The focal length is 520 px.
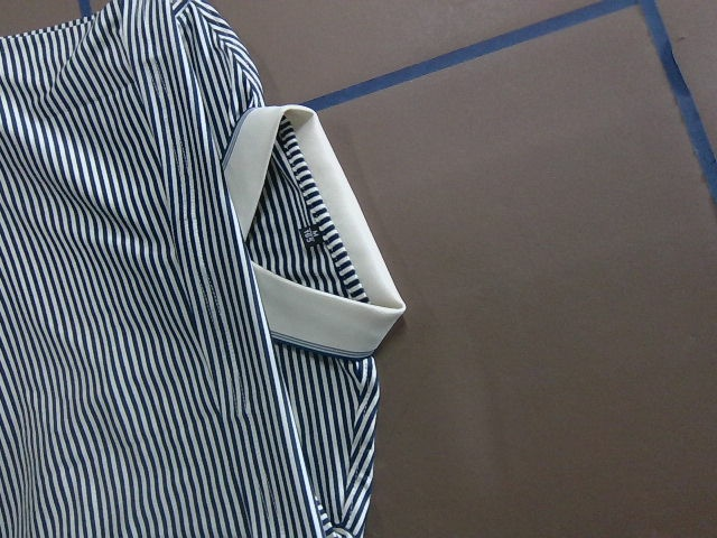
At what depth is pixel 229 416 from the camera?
1.135 feet

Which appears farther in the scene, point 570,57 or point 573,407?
point 570,57

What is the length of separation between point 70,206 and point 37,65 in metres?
0.123

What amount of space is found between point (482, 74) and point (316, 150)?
12.7cm

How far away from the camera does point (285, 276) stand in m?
0.358

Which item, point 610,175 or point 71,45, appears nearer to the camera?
point 610,175

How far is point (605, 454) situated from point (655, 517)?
0.045m

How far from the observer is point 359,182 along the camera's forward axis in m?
0.365

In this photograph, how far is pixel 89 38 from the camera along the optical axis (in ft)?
1.291

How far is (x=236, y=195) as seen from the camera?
1.184 ft

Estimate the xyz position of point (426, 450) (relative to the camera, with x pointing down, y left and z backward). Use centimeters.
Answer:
(11.8, -4.3, -33.5)

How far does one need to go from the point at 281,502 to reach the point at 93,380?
15.9 cm

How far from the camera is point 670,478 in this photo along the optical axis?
311mm

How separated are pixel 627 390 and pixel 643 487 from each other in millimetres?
57

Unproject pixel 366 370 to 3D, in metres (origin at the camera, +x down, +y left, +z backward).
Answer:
(0.069, -0.005, -0.346)

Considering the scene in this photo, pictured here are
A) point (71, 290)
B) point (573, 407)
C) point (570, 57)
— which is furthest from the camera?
point (71, 290)

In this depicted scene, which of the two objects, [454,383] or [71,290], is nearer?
[454,383]

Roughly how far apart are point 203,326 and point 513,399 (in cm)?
21.2

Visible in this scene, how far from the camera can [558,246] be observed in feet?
1.108

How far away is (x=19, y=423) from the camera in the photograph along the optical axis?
0.377 m

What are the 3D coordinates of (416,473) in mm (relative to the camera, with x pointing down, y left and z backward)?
(133, -36, -334)

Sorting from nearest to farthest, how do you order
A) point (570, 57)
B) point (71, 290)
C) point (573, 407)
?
point (573, 407) < point (570, 57) < point (71, 290)

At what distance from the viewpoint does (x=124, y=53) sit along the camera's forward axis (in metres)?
0.381
